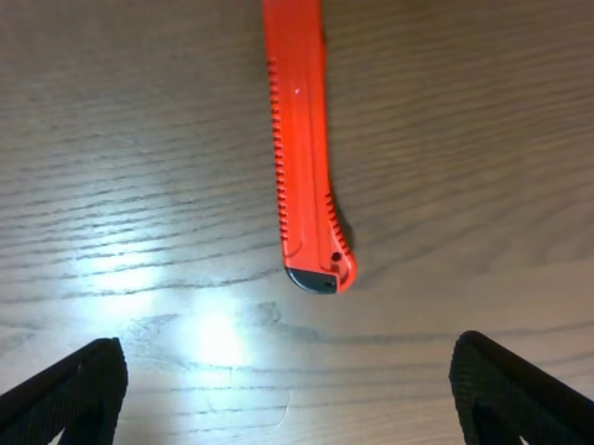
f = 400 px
> Tell me the distance from the viewpoint to the spot at pixel x=178, y=244. Give it in cm. Roughly is fine. Number only.
20
> Does the spot at pixel x=363, y=329 lie beyond 20 cm of the camera? Write 1 for yes and 0 for no.
1
> Which is closer: the spot at pixel x=296, y=339, the spot at pixel x=17, y=110?
spot at pixel x=17, y=110
> what depth is the spot at pixel x=460, y=355 at
Give it in cm. Roughly is fine. Number only.
10
> closer one? the spot at pixel x=197, y=287 / the spot at pixel x=344, y=417
spot at pixel x=197, y=287
> How far is the spot at pixel x=178, y=244 to the spot at pixel x=344, y=417? Give it in cm. Roughly is fine. Number only.
16
